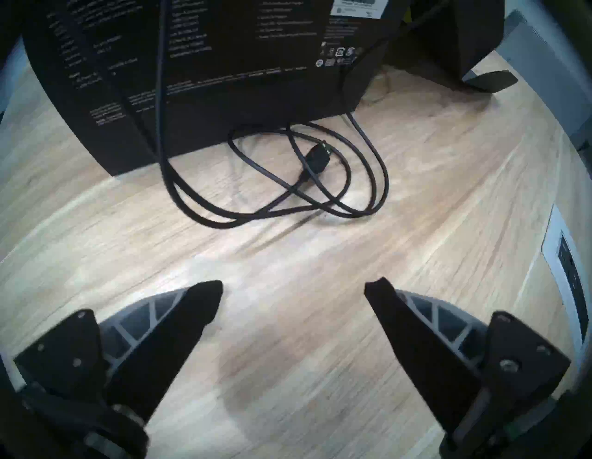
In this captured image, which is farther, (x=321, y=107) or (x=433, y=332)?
(x=321, y=107)

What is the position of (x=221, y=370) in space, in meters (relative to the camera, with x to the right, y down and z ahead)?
(-0.039, 0.080, 0.114)

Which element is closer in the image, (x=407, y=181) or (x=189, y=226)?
(x=189, y=226)

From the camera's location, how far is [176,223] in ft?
0.46

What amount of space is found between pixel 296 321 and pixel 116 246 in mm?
120

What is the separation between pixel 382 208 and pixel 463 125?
184 mm

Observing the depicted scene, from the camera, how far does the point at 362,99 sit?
214 millimetres

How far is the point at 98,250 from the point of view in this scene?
123 millimetres

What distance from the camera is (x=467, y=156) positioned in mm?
215

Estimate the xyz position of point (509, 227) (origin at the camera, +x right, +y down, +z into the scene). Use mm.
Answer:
(218, 5, 192)

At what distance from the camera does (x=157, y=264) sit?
128mm

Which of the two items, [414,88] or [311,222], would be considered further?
[414,88]

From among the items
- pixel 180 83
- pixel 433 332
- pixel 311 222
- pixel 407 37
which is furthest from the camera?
pixel 407 37

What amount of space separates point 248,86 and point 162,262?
118 mm

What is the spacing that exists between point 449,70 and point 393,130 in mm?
154

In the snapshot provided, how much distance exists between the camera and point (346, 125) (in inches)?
7.74

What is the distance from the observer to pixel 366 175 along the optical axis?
0.18 meters

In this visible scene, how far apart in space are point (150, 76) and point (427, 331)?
159 millimetres

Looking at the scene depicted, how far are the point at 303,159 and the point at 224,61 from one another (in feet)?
0.23

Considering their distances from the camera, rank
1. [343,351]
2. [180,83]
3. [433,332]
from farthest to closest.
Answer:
1. [343,351]
2. [180,83]
3. [433,332]

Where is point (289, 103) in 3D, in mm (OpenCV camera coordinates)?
(-2, -87, 159)

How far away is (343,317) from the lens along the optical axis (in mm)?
135

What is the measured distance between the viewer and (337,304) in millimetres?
138
